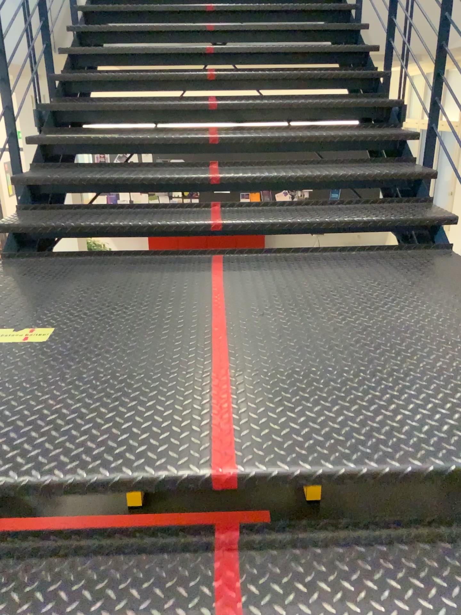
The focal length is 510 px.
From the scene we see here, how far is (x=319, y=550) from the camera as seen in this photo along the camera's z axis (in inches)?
40.4

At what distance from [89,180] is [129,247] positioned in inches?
21.0

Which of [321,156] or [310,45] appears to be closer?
[321,156]

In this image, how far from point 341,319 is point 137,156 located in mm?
1734

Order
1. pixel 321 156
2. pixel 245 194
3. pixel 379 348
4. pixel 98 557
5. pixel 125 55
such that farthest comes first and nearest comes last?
pixel 125 55, pixel 321 156, pixel 245 194, pixel 379 348, pixel 98 557

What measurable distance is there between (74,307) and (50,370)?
462 mm

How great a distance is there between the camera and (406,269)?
7.12 ft

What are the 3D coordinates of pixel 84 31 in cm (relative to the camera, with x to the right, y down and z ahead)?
(-104, -193, 366)

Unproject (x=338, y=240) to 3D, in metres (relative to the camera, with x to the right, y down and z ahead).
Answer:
(0.53, -0.29, 2.46)

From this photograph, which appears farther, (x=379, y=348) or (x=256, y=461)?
(x=379, y=348)

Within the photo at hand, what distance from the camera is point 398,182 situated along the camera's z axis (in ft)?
9.22

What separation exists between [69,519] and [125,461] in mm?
180

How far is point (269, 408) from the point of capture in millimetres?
1192

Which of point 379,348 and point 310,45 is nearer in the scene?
point 379,348

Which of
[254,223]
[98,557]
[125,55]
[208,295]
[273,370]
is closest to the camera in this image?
[98,557]

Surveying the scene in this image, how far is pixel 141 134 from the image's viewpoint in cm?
297

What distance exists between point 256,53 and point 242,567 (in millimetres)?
3528

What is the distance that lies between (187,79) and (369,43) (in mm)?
1322

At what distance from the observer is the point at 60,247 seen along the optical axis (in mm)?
2469

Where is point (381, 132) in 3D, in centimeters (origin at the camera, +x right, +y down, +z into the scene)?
(89, -98, 298)

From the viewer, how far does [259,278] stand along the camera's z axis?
2.07 m

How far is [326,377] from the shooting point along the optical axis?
1.32 meters

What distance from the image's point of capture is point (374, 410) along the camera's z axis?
118 centimetres
